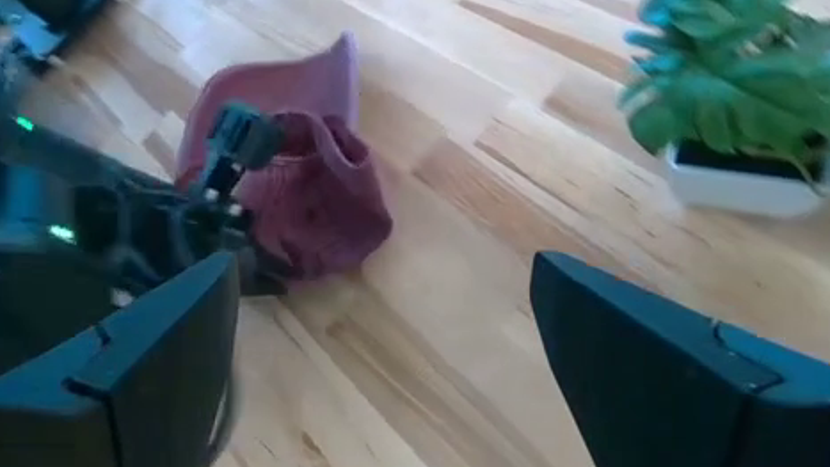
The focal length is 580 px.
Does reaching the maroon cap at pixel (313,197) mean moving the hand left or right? left
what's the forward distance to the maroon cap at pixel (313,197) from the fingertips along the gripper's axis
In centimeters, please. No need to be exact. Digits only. 26
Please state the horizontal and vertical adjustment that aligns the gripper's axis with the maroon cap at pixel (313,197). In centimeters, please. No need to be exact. left 3 and down 9
